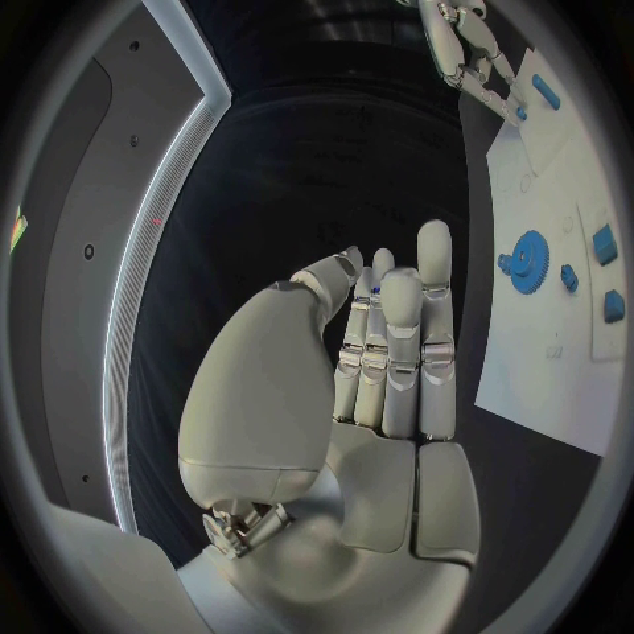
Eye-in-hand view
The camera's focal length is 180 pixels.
Prompt: Camera distance of the point at [164, 346]? Report lengths in millimetres. Reply in plain English.
Response: Close to 836 mm.

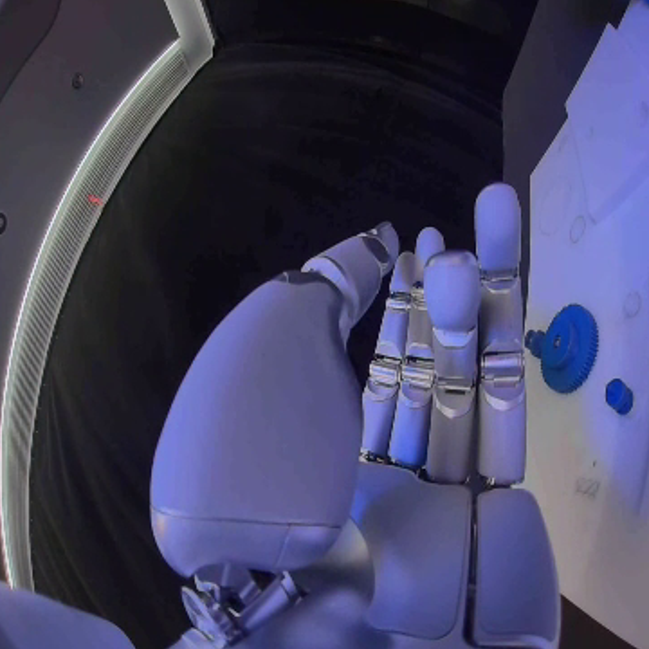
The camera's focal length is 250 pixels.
Prompt: Camera distance of the point at [338, 119]? Report lengths in millimetres. Reply in plain English.
Response: Close to 803 mm.

